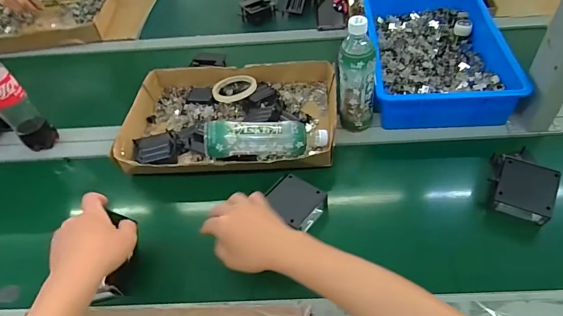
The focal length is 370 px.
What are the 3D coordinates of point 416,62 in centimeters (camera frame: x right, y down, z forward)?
(31.4, -21.9, 83.4)

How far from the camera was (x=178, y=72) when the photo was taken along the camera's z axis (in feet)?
2.952

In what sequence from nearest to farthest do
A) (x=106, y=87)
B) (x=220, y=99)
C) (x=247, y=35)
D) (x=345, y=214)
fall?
(x=345, y=214) → (x=220, y=99) → (x=247, y=35) → (x=106, y=87)

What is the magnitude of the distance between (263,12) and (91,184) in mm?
639

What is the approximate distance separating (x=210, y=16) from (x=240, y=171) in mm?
1041

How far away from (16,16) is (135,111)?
2.440 feet

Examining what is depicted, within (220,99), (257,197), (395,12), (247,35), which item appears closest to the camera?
(257,197)

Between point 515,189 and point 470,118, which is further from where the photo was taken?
point 470,118

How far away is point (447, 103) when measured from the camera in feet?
2.147

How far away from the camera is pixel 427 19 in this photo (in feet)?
2.968

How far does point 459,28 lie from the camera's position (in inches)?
34.27

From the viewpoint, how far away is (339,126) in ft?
2.420

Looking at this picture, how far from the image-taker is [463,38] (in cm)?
86.6

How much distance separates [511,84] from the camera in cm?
66.0

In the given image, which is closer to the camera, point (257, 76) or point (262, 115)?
point (262, 115)

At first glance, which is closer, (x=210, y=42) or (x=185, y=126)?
(x=185, y=126)

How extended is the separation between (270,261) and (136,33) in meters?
0.934

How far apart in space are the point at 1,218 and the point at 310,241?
1102mm

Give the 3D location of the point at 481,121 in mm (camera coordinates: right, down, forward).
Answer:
(392, -72, 688)

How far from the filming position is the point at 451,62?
31.90 inches

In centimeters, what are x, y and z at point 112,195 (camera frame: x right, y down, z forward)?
(-40.7, 9.4, 94.7)

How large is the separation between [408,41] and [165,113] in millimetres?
589

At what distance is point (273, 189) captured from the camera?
2.040ft
